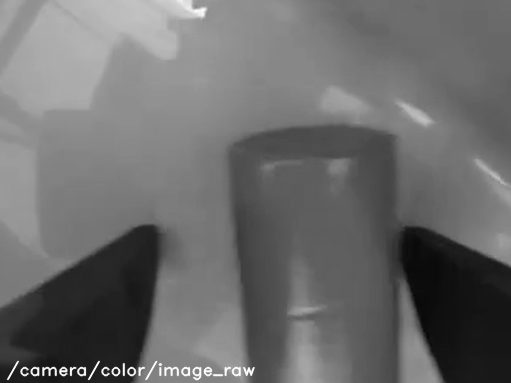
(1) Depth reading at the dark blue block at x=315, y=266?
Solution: 3.6 inches
